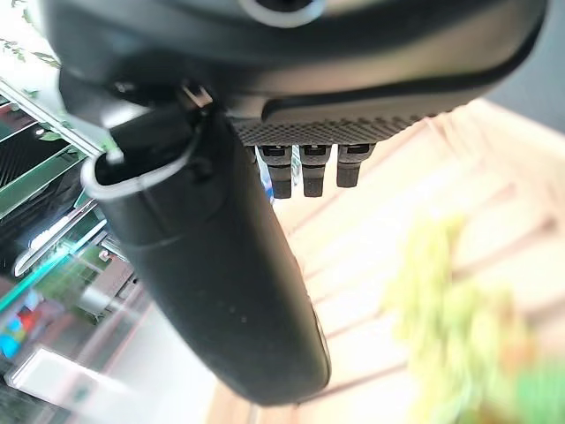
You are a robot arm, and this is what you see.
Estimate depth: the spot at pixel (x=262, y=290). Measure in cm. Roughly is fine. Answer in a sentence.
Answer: Along the camera's viewing axis, the spot at pixel (x=262, y=290) is 7cm out.
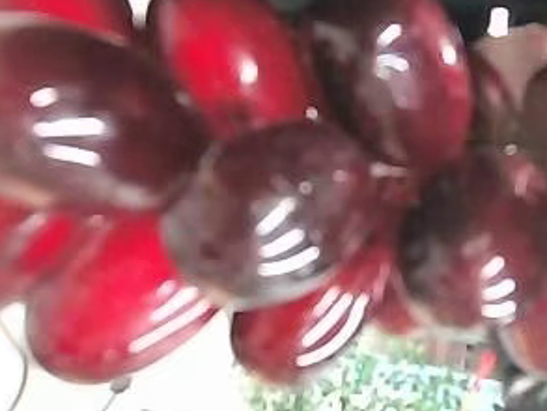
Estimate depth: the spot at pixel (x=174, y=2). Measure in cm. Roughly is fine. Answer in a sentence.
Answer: Along the camera's viewing axis, the spot at pixel (x=174, y=2) is 8cm out.
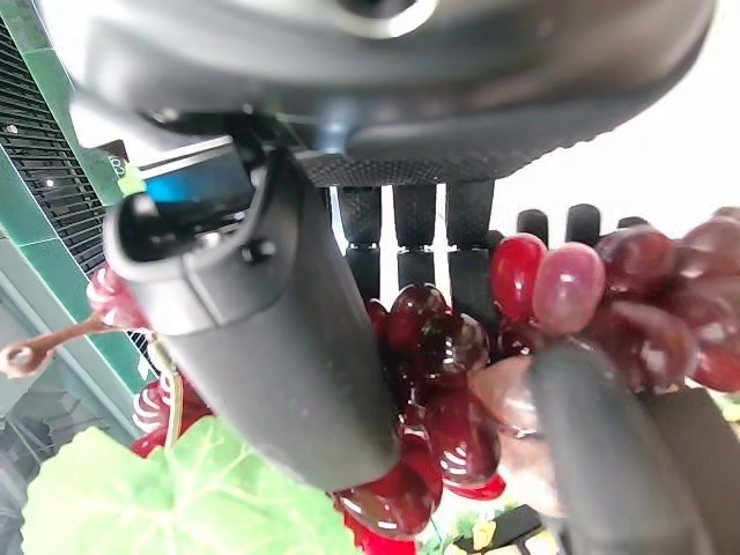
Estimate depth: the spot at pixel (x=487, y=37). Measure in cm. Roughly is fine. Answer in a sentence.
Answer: Along the camera's viewing axis, the spot at pixel (x=487, y=37) is 4cm out.
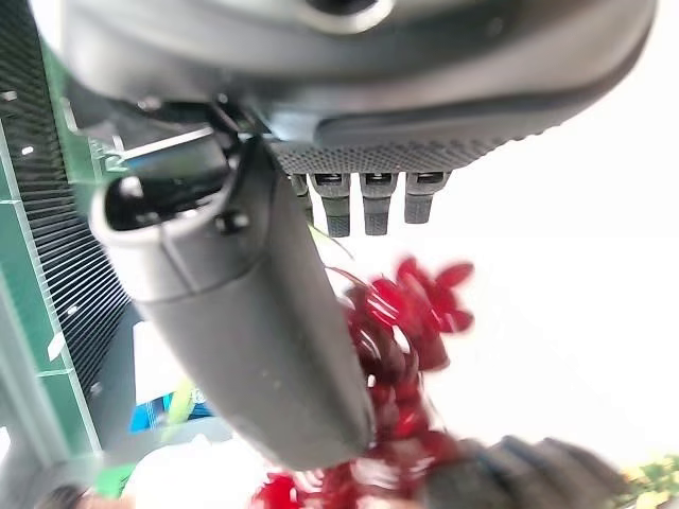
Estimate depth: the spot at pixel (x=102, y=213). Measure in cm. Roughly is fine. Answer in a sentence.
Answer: Along the camera's viewing axis, the spot at pixel (x=102, y=213) is 5cm out.
